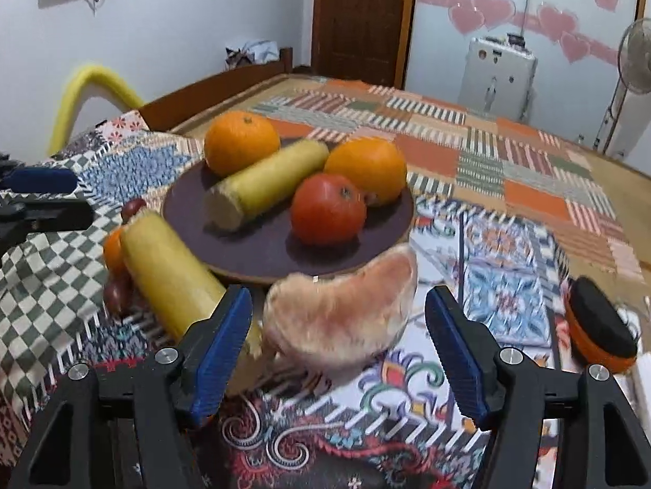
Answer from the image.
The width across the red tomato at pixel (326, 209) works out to 4.7 cm.
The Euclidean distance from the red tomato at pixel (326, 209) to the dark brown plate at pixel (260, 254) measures 5.5 cm.
